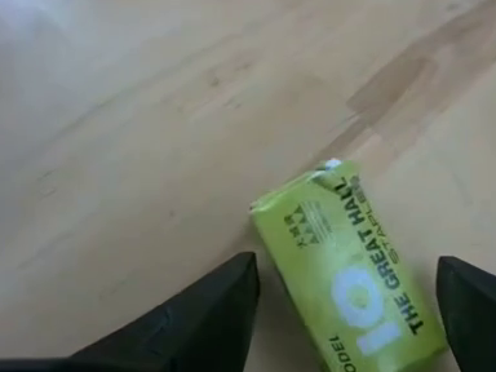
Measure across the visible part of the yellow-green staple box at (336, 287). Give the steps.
Actual size ≈ 2.8 cm
Opposite edges: (296, 308), (398, 257)
Size in the image = √((398 − 296)² + (308 − 257)²) = 114 px
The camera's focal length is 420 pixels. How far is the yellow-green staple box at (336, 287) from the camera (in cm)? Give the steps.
Distance = focal length × actual size ÷ size in the image = 420 × 2.8 ÷ 114 = 10.3 cm
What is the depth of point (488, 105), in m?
0.136
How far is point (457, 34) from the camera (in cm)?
14.2
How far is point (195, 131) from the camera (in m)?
0.121
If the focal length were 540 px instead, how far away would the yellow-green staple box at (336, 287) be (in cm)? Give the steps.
Distance = focal length × actual size ÷ size in the image = 540 × 2.8 ÷ 114 = 13.3 cm
